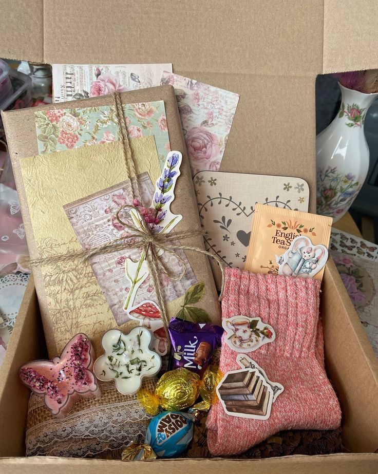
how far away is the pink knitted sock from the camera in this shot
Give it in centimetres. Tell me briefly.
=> Looks like 46.2 centimeters.
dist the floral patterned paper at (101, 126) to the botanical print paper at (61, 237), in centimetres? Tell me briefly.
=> Around 9.5 centimeters, point to point.
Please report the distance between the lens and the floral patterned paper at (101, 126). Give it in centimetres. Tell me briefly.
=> It's 46.6 centimeters away.
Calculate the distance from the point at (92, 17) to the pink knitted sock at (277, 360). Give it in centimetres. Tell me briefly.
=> Estimated: 32.1 centimeters.
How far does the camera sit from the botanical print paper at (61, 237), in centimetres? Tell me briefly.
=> Roughly 46.2 centimeters from the viewpoint.
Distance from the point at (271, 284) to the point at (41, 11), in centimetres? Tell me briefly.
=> Just about 29.6 centimeters.
